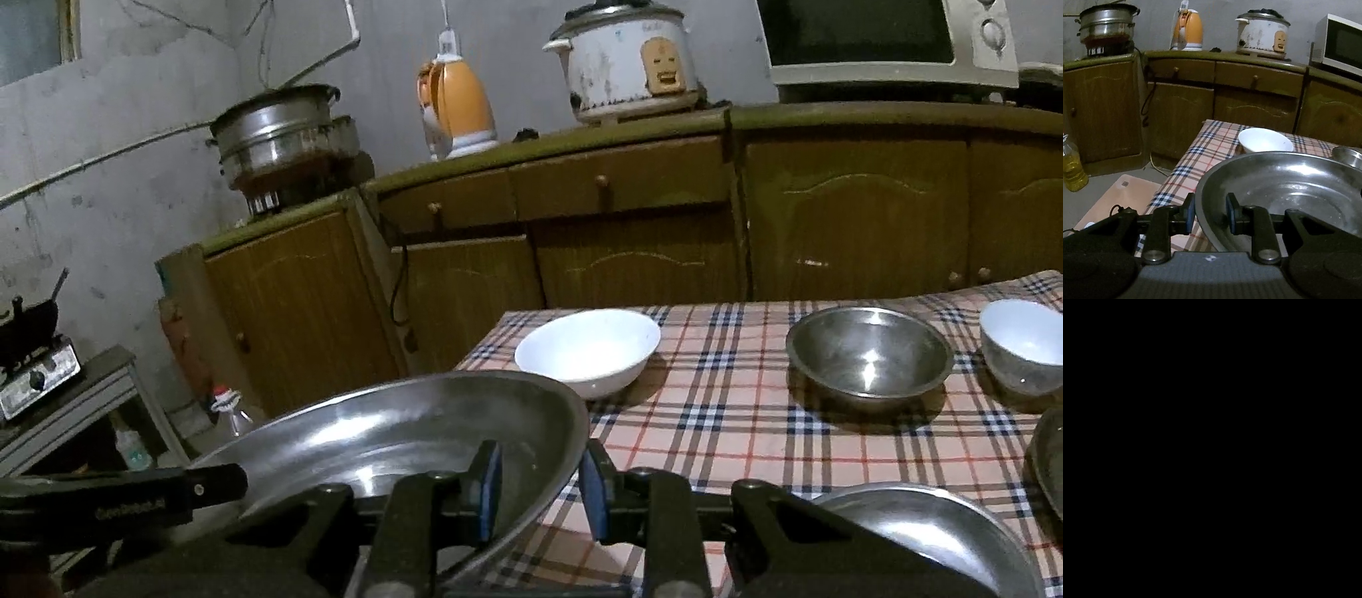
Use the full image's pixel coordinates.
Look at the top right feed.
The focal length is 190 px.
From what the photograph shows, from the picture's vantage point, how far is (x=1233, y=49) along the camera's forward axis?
3.824 ft

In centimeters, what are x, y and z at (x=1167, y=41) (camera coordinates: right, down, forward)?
(-33.5, -80.9, 126.2)

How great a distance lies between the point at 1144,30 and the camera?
125.7 centimetres

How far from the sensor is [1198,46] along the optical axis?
91.8 cm

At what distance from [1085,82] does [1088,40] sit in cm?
23.6

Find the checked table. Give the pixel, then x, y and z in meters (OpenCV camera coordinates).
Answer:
(1213,145), at (0.002, -0.012, 0.564)

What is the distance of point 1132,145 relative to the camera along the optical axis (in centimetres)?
106.6

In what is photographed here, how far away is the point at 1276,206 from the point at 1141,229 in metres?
0.149

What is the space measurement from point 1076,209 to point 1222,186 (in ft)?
3.291

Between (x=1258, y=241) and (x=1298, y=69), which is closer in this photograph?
(x=1258, y=241)

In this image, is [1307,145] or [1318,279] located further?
[1307,145]

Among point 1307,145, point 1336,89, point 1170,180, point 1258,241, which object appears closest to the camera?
point 1258,241

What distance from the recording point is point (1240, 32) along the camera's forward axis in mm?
859

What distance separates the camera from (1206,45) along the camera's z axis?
120.6 centimetres

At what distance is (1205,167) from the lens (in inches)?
18.38

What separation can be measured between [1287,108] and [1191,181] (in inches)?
22.89

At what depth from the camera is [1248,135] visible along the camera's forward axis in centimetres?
54.3

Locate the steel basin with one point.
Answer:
(1299, 194)

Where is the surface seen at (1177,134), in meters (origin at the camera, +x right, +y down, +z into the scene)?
(-0.186, -0.079, 1.014)
